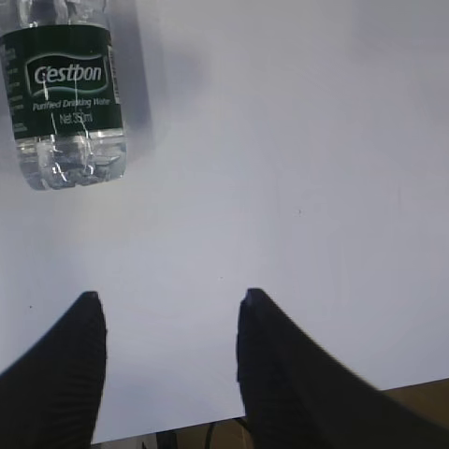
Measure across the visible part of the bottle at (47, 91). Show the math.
Physical span ≈ 5.7 cm
Edge pixels: (8, 97), (116, 82)
Span in pixels = √((116 - 8)² + (97 - 82)²) = 109 px
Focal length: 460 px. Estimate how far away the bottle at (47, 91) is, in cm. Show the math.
Depth = focal length × physical span / span in pixels = 460 × 5.7 / 109 = 24.1 cm
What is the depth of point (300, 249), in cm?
31.4
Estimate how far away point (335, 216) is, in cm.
31.2
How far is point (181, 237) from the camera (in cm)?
30.9
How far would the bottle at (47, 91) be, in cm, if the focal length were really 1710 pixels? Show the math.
Depth = focal length × physical span / span in pixels = 1710 × 5.7 / 109 = 89.4 cm
